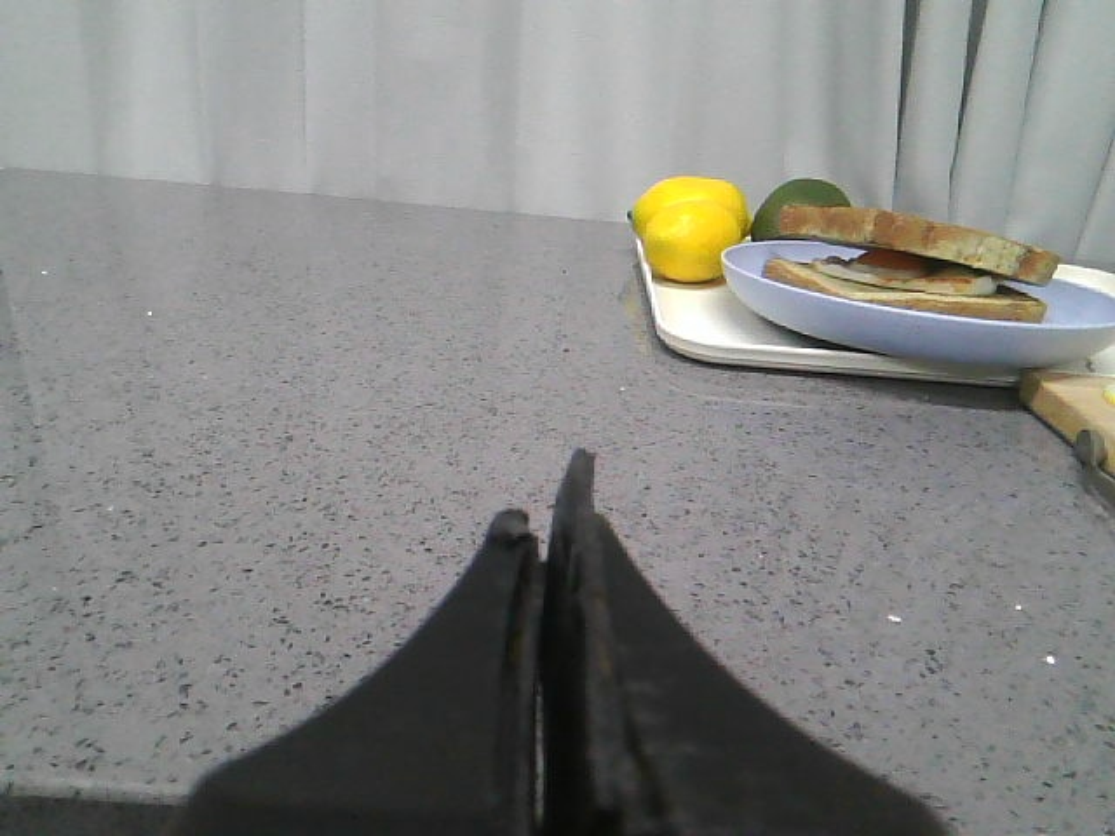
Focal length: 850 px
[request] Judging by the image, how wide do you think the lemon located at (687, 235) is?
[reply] 6.6 centimeters.
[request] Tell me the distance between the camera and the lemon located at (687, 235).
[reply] 56.6 centimeters.
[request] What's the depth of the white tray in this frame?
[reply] 52.2 centimeters.
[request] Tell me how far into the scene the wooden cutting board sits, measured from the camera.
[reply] 40.1 centimeters.
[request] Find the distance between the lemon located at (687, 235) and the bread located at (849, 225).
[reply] 11.6 centimeters.
